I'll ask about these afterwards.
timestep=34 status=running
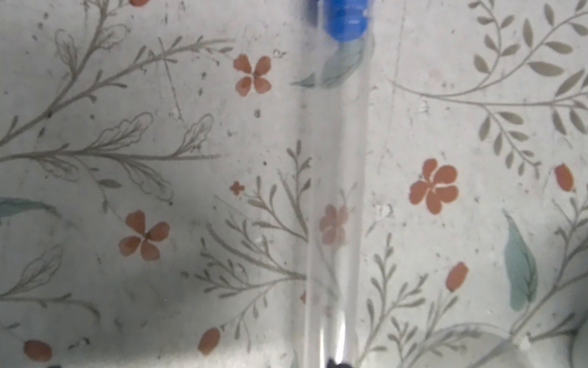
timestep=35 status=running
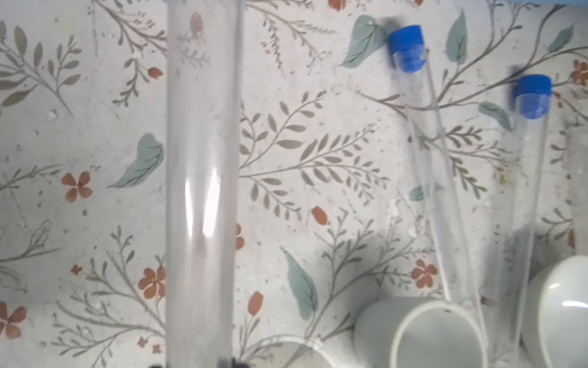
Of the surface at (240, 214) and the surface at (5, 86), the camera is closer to the surface at (5, 86).
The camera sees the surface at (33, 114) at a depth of 6 inches.
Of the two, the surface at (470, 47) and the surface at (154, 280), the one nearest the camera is the surface at (154, 280).
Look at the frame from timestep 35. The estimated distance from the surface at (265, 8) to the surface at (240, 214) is 4 inches.
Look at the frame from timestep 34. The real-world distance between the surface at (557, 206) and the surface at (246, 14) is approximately 5 inches.
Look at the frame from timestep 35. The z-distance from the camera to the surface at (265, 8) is 8 inches.
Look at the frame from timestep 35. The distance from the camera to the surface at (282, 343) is 8 inches.
